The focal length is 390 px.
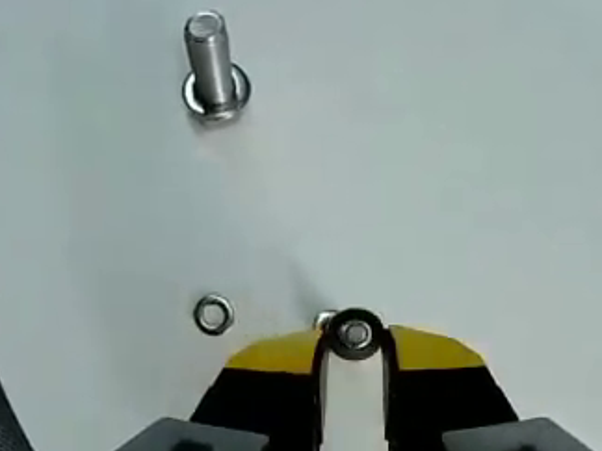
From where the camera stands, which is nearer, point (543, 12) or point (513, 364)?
point (513, 364)

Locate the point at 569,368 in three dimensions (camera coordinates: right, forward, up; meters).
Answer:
(0.154, 0.182, -0.094)

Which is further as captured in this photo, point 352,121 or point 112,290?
point 352,121

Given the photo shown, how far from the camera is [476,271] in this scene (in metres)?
0.194

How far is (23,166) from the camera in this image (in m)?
0.192

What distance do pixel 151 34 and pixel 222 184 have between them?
0.117 meters

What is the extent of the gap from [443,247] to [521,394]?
98 millimetres

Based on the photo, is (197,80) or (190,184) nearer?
(197,80)

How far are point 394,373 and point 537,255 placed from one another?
15.8cm

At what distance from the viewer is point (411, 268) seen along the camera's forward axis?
0.634ft

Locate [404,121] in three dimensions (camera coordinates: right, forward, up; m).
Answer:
(0.059, 0.213, 0.059)

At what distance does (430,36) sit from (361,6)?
0.052 metres

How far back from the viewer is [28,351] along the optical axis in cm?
16.8

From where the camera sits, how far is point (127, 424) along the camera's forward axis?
16.5 centimetres

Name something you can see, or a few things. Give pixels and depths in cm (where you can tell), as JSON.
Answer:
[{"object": "small silver ring-shaped washer", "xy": [357, 335]}, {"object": "white oval worktop", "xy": [500, 86], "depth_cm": 22.5}]

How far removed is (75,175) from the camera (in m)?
0.193

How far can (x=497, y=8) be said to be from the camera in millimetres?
246

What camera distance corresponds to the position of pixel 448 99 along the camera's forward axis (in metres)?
0.220
